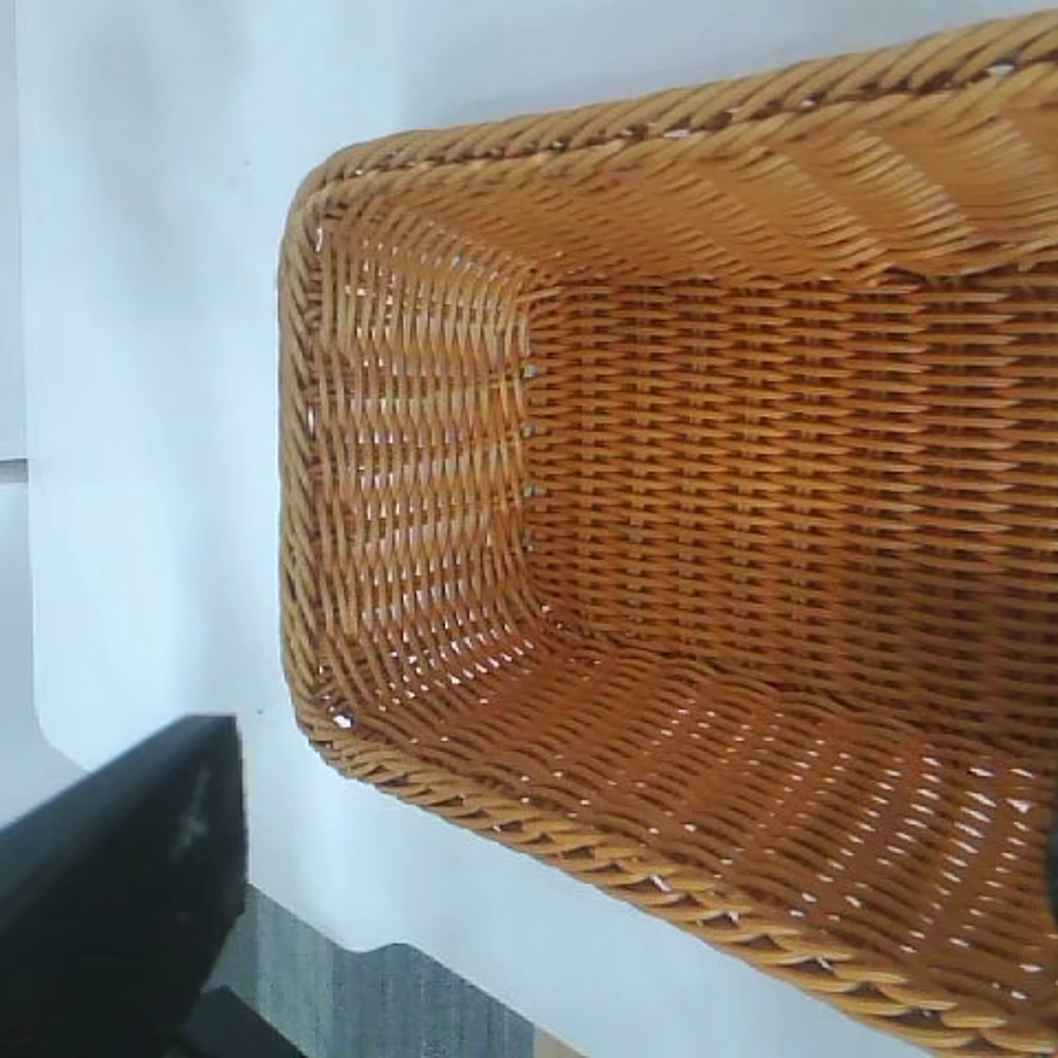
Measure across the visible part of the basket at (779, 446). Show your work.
Real span ~ 18.7 cm
Edge pixels: (793, 67), (800, 984)
Span in pixels = sqrt((800 - 793)**2 + (984 - 67)**2) = 917 px
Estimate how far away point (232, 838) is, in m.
0.117
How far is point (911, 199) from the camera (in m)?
0.250
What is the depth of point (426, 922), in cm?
44.2
